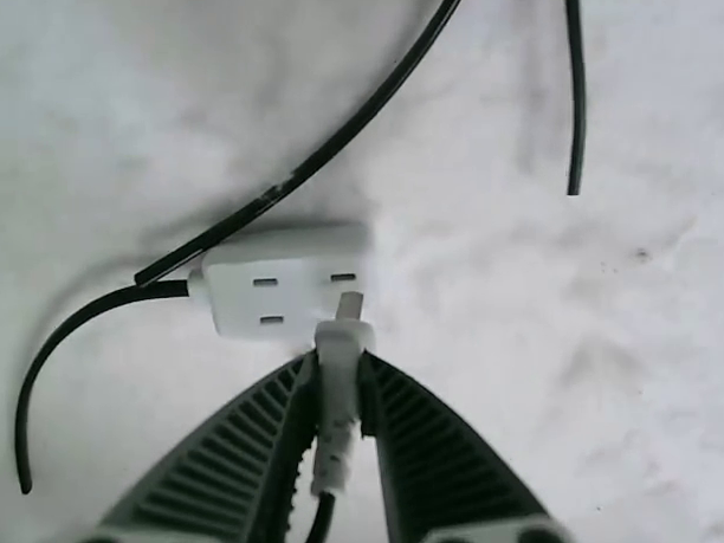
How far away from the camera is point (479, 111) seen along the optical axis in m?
0.157

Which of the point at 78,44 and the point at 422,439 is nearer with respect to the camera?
the point at 422,439

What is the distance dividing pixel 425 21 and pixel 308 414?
0.108 meters

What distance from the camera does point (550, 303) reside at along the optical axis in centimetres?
18.2

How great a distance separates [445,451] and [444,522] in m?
0.016

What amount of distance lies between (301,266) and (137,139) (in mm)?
60

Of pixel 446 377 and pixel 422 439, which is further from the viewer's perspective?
pixel 446 377

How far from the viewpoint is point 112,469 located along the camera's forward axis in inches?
8.06

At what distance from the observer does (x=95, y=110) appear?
15.3 centimetres

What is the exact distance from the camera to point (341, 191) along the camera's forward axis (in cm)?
16.4

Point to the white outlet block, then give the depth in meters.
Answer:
(282, 298), 0.171 meters

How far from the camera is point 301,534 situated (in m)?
0.219

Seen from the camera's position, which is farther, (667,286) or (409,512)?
(667,286)

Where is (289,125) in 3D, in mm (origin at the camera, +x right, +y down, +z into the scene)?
(-21, -43, 156)

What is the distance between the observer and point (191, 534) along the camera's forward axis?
0.253 ft

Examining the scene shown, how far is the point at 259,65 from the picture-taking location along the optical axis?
15.0 centimetres

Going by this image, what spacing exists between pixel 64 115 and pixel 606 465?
0.739 ft

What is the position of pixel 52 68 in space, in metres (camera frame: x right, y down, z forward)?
(-0.086, -0.056, 0.148)
